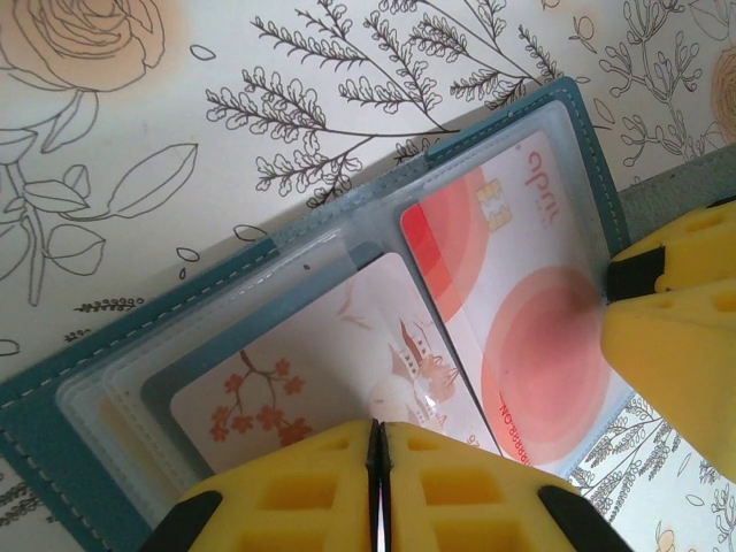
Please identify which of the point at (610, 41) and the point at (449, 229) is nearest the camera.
The point at (449, 229).
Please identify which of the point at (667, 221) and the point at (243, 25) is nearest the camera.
The point at (243, 25).
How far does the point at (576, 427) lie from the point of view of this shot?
About 0.128 m.
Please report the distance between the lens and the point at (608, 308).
About 0.109 m.
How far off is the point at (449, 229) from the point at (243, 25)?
About 0.062 m.
